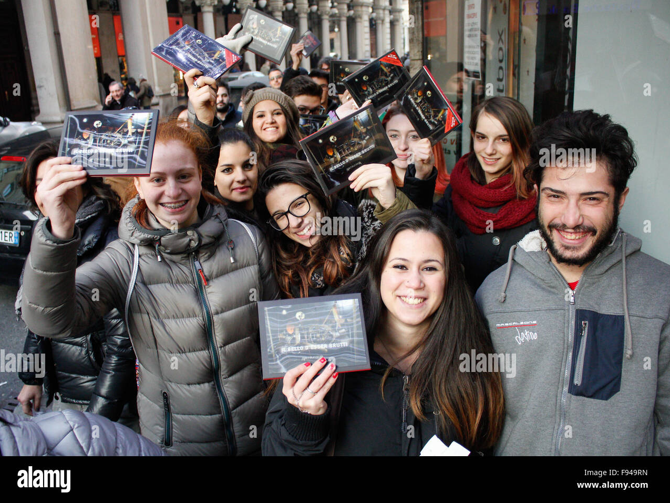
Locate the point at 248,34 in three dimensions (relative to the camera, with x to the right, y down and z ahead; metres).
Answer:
(-0.65, -1.61, 4.01)

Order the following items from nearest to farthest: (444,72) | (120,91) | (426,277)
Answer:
1. (426,277)
2. (444,72)
3. (120,91)

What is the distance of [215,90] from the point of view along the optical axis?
327 centimetres

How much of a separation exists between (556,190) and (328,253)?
47.5 inches

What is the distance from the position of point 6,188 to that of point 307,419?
5.63m

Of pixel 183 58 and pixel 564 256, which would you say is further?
pixel 183 58

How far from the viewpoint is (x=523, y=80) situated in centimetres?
611

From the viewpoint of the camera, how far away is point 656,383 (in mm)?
2052

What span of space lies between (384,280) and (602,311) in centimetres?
86

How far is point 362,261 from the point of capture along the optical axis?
267cm

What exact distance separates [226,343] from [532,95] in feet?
15.8

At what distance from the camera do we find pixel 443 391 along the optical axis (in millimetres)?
2072

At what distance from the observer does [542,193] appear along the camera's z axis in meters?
2.31

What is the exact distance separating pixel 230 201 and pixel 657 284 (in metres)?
2.33

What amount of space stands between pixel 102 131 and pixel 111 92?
406 inches

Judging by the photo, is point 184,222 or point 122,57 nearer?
point 184,222

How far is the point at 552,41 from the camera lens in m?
5.23

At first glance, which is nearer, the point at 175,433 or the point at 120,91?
the point at 175,433

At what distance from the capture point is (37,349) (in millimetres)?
2956

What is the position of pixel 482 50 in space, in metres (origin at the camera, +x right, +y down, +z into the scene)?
(1.91, -2.61, 6.99)

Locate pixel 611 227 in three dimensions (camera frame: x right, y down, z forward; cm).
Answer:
(112, -10, 218)

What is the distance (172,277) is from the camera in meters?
2.32

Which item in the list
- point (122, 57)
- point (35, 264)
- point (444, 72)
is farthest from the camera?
point (122, 57)
